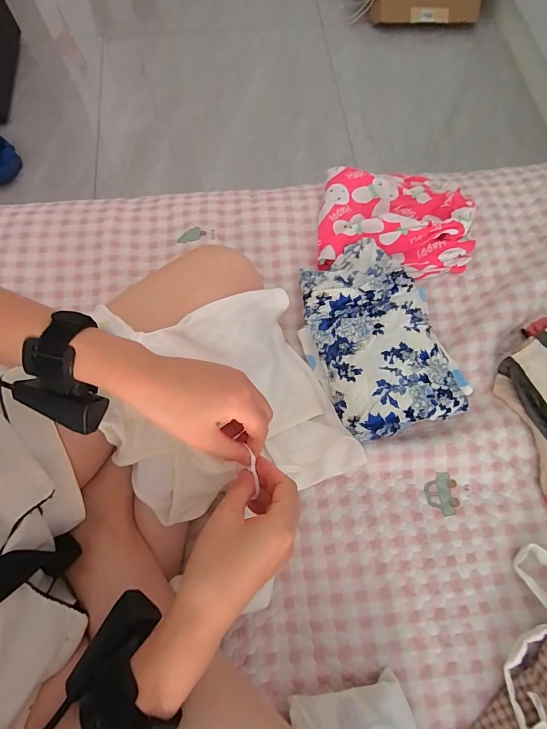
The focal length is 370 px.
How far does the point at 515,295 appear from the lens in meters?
0.49

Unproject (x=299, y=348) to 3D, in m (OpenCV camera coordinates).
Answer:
(0.033, -0.021, 0.488)

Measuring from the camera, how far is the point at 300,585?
0.40 metres

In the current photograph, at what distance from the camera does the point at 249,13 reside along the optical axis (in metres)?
1.40

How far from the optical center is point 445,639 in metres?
0.38

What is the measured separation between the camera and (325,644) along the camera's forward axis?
1.267 ft

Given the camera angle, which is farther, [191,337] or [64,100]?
[64,100]

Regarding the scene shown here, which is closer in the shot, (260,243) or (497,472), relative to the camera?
(497,472)

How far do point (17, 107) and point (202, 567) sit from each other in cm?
168.6

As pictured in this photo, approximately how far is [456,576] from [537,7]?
1900mm

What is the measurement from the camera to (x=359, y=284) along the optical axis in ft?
1.48

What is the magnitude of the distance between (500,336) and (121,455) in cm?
48.1

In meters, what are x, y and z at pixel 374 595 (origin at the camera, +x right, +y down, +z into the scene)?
(0.108, 0.246, 0.396)

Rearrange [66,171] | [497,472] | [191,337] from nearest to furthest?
[191,337]
[497,472]
[66,171]

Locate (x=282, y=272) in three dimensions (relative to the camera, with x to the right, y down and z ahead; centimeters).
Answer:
(1.2, -12.9, 52.1)

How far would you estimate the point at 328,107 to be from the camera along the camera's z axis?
1.24 metres

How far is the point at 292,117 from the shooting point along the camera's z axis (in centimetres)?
124.2

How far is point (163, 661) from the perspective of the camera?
0.23 m

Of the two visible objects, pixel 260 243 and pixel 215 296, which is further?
pixel 260 243

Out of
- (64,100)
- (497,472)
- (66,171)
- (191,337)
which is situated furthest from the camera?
(64,100)

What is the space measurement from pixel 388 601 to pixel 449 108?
1710mm

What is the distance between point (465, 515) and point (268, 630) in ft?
0.83

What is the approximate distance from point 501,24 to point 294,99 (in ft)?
2.90
